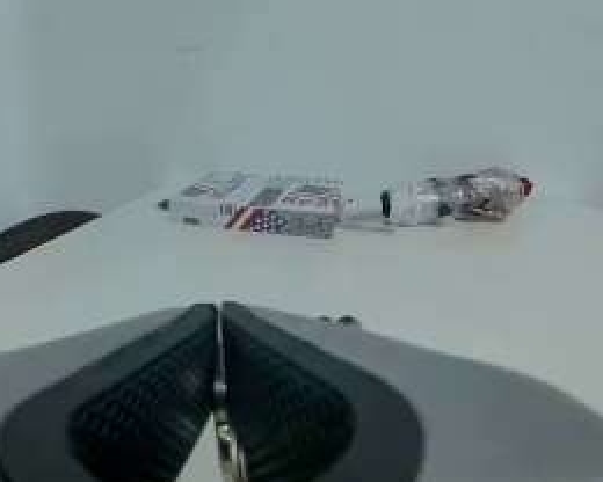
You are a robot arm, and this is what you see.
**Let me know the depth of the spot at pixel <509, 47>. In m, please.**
0.482

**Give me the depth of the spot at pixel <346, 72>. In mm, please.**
543

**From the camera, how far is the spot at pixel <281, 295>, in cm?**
37.2

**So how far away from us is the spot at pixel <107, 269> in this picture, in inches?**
15.3

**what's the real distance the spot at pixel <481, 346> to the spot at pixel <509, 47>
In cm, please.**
45.6

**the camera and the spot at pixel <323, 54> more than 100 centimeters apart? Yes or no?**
No.

